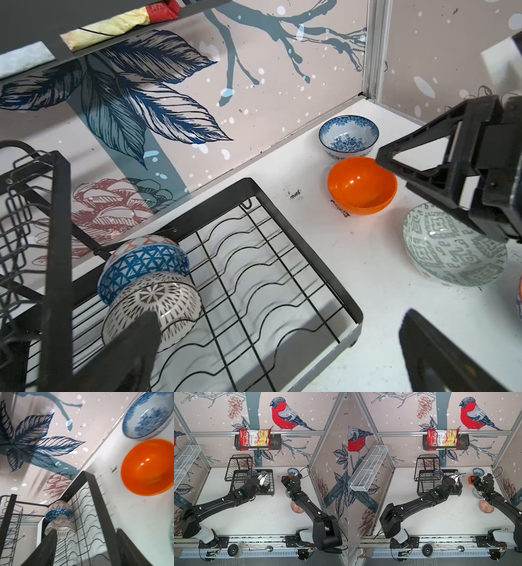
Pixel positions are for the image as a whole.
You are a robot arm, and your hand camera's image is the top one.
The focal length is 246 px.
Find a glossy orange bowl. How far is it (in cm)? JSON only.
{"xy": [363, 186], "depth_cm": 44.7}
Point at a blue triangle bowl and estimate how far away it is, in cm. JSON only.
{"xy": [144, 266], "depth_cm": 33.0}
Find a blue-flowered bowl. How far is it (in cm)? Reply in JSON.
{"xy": [349, 140], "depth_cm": 55.4}
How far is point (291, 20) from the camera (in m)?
0.514
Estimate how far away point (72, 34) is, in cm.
23.5
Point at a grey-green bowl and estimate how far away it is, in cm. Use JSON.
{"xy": [456, 243], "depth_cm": 36.5}
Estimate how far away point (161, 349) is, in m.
0.330
